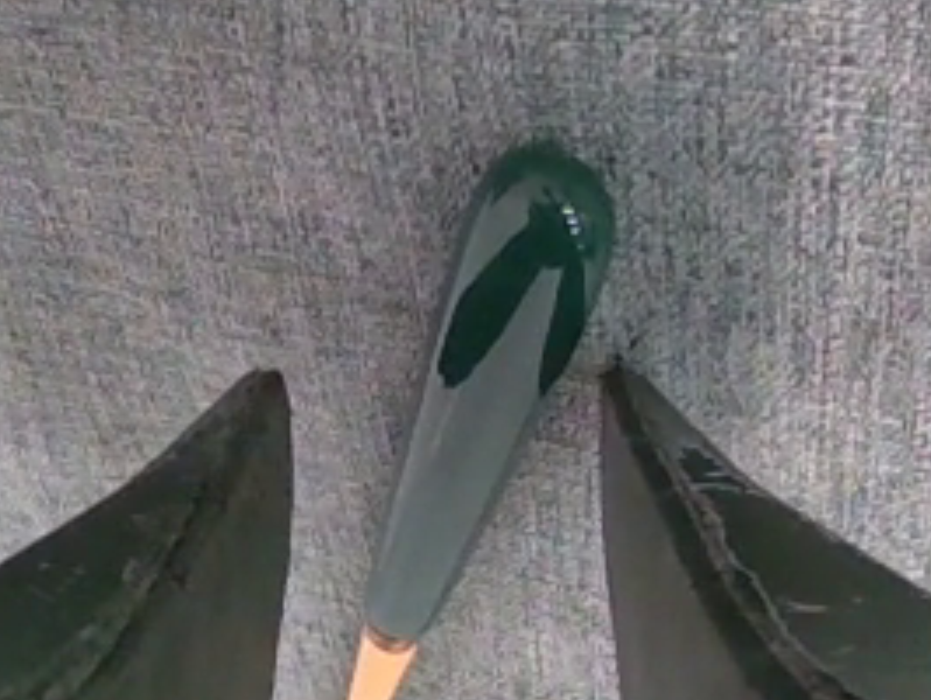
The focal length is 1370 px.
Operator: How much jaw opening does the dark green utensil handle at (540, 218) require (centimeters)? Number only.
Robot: 1.3
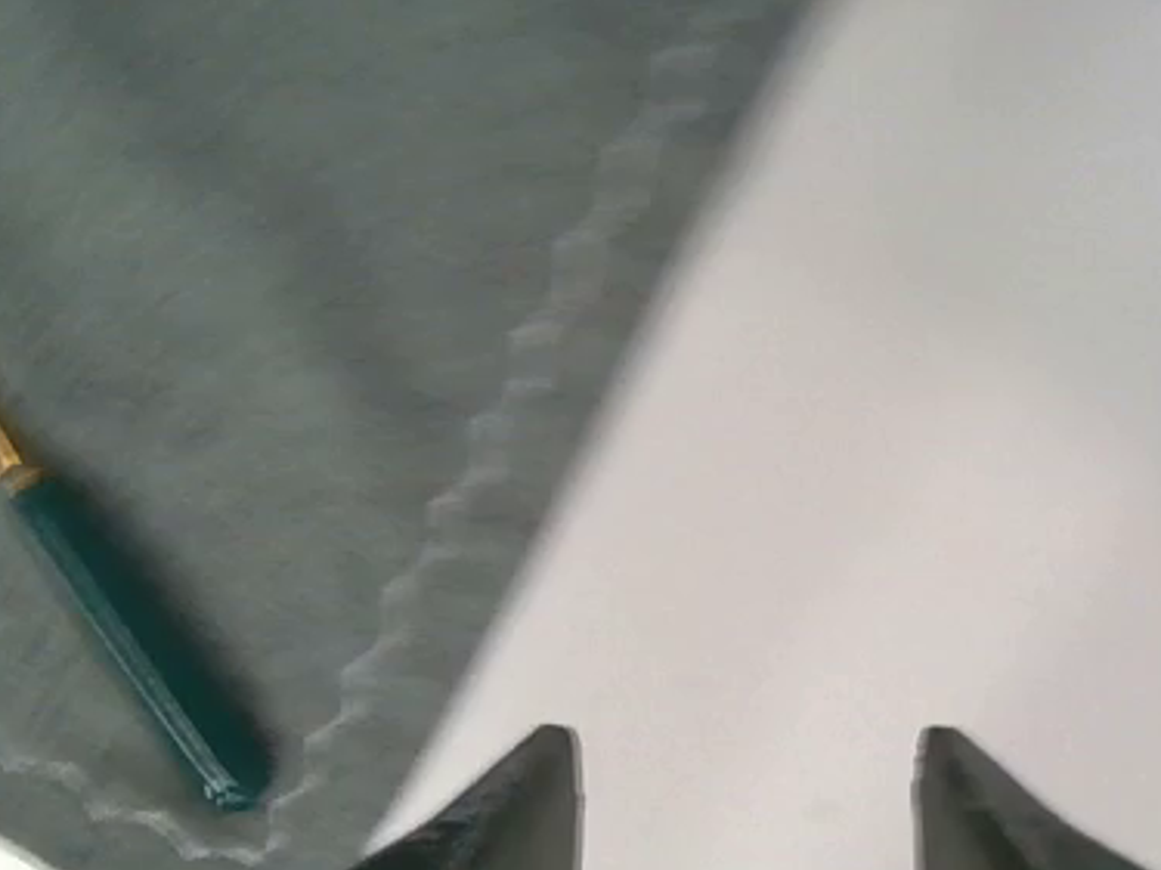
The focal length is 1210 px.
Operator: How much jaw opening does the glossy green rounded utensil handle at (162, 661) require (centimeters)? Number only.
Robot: 1.7
